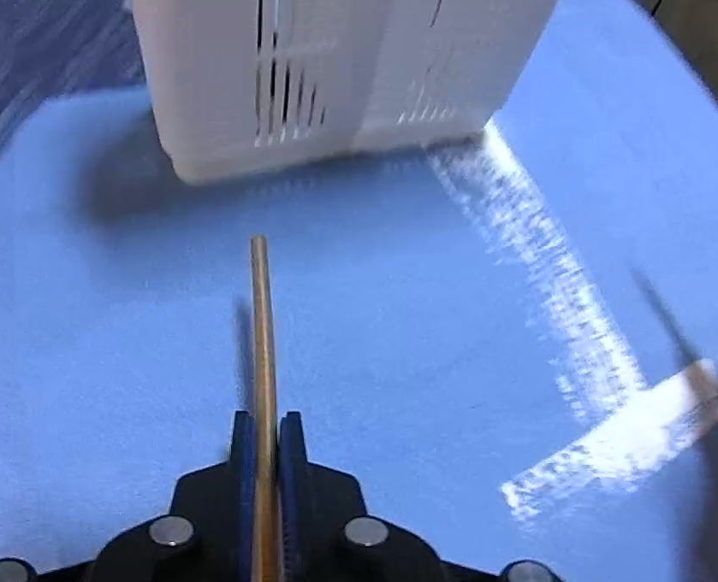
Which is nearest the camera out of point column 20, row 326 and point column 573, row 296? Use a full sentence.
Between point column 20, row 326 and point column 573, row 296, the lens is nearest to point column 20, row 326.
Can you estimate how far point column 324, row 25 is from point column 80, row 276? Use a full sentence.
The distance of point column 80, row 276 from point column 324, row 25 is about 4.4 inches.
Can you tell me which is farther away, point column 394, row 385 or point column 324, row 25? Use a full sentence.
Ranking point column 394, row 385 and point column 324, row 25 by depth, the farther comes out as point column 394, row 385.
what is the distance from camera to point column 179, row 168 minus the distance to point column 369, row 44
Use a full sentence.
The range offset of point column 179, row 168 beyond point column 369, row 44 is 1.1 inches.
